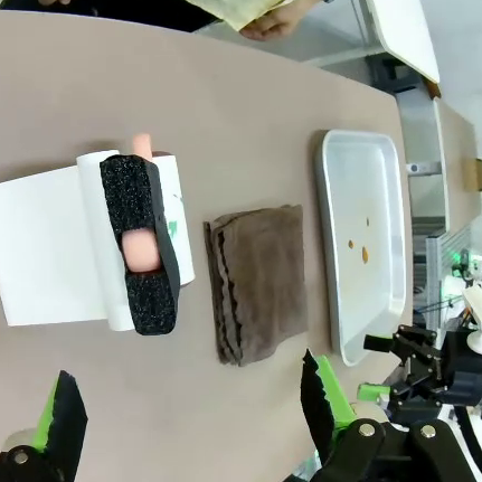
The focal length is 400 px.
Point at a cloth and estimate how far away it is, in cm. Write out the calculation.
Location: (256, 252)
Edge pixels: (252, 211), (267, 357)
Size in the image = sqrt((267 - 252)**2 + (357 - 211)**2) = 147 px
Physical size ~ 17.2 cm
Depth = focal length * physical size / size in the image = 400 * 17.2 / 147 = 46.8 cm
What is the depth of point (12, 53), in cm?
26.4
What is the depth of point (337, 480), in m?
0.077
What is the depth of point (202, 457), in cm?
42.4
